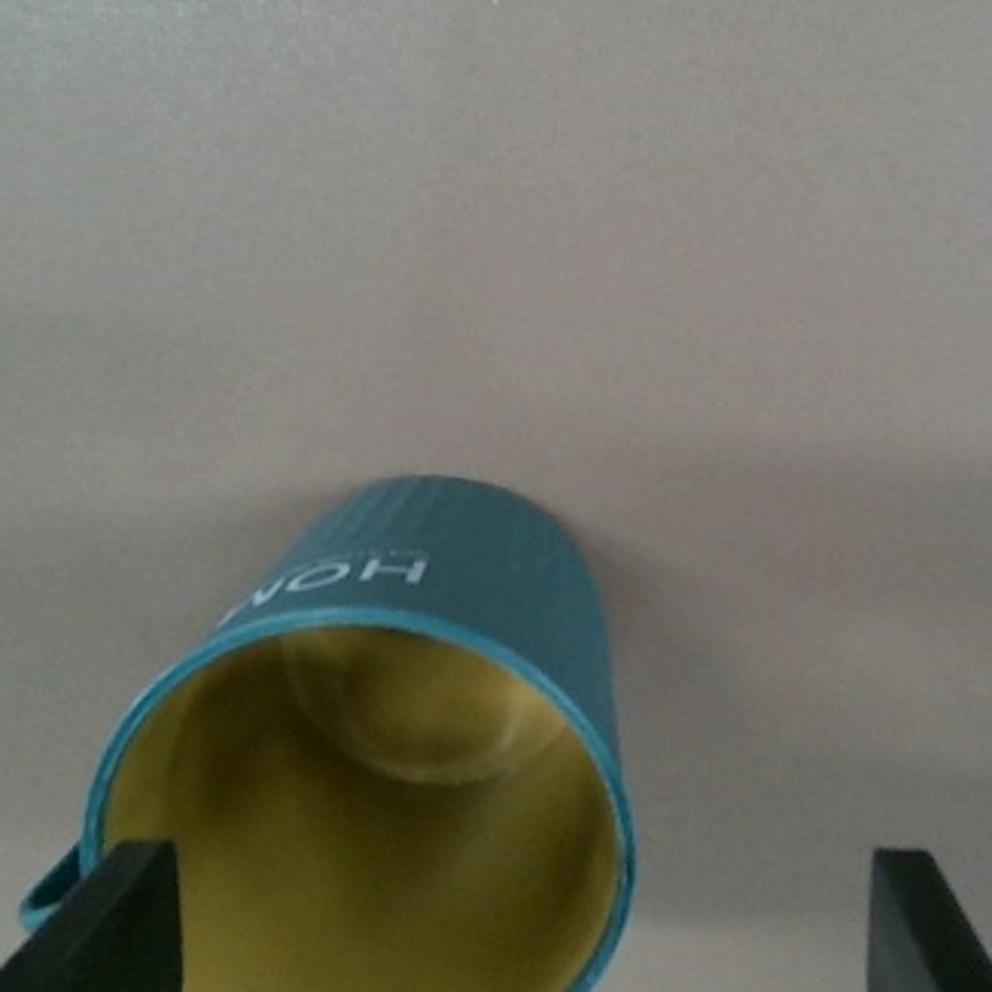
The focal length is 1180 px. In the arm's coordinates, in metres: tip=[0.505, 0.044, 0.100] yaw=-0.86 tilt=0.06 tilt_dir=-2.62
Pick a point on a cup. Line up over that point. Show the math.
Cup: at (378, 804)
Going straight down, the gripper lands at: (566, 629)
Offset right in the picture ≈ -0.042 m
Offset up in the picture ≈ -0.036 m
Picture right, in the arm's axes = (cos(yaw), sin(yaw)) = (cos(-0.86), sin(-0.86)) = (0.652, -0.758)
Picture up, in the arm's axes = (-sin(yaw), cos(yaw)) = (0.758, 0.652)
Move = offset right × picture right + offset up × picture up = -0.042 × (0.652, -0.758) + (-0.036) × (0.758, 0.652) = (-0.055, 0.008) m
Target = tip + move = (0.505, 0.044) + (-0.055, 0.008) = (0.450, 0.052) m
Distance to move = √((-0.055)² + 0.008²) = 0.056 m
Already lined up (within 0.02 m)? 0.056 ≥ 0.02, so no
